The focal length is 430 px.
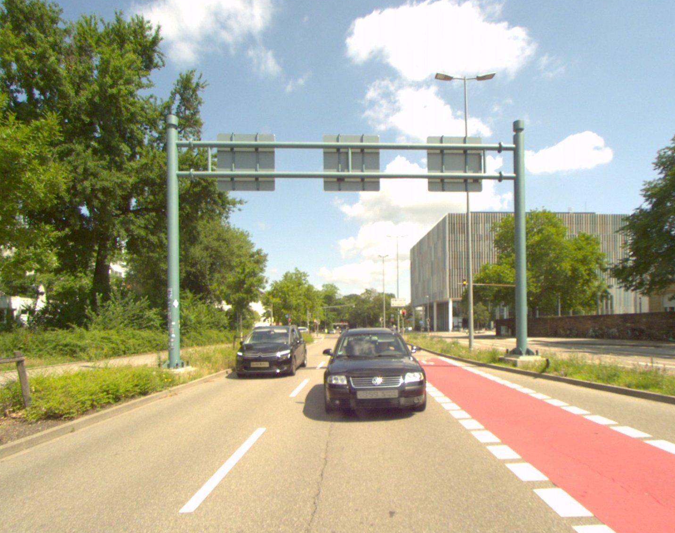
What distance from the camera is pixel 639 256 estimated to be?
30490mm

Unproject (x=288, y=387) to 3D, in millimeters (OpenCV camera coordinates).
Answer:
(-1325, 3346, 11476)

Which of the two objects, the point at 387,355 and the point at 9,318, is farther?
the point at 9,318

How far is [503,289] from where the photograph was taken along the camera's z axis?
159ft

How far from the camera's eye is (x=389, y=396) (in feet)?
20.6

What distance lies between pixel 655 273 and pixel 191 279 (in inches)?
1487

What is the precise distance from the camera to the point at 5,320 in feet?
93.7

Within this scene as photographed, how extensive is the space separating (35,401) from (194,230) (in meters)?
21.6

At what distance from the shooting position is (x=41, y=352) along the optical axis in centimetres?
1686

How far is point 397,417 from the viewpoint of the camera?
7.17 metres

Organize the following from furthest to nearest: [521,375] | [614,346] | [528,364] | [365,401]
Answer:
1. [614,346]
2. [528,364]
3. [521,375]
4. [365,401]

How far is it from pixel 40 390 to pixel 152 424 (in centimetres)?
218

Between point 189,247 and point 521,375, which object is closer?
point 521,375

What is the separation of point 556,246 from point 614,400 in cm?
4395

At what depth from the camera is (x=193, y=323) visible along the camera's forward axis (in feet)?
95.0

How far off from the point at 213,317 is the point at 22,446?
30.2 metres

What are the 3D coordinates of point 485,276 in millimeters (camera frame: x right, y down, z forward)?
(17848, 1458, 51353)

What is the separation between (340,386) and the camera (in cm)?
663

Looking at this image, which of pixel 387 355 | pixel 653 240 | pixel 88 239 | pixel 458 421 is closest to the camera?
pixel 458 421

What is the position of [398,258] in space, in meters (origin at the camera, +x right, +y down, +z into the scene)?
(7.39, -0.79, 51.87)

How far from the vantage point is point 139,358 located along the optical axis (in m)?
20.1

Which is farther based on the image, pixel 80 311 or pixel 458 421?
pixel 80 311

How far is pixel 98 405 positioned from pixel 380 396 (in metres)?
5.34
